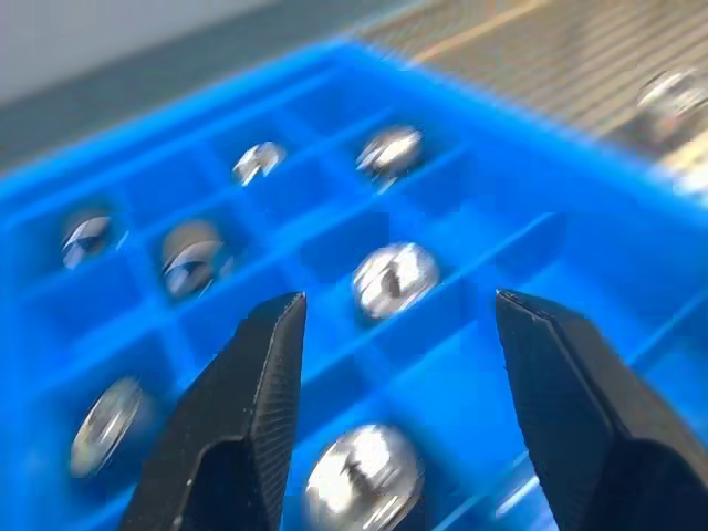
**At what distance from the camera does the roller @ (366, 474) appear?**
0.13 metres

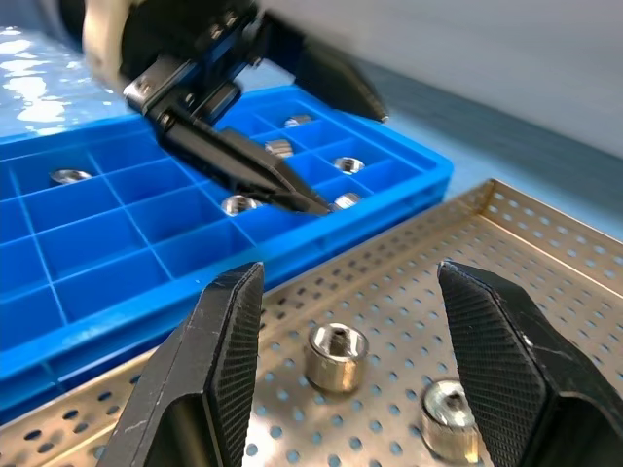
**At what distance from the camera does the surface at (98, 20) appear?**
0.14 metres

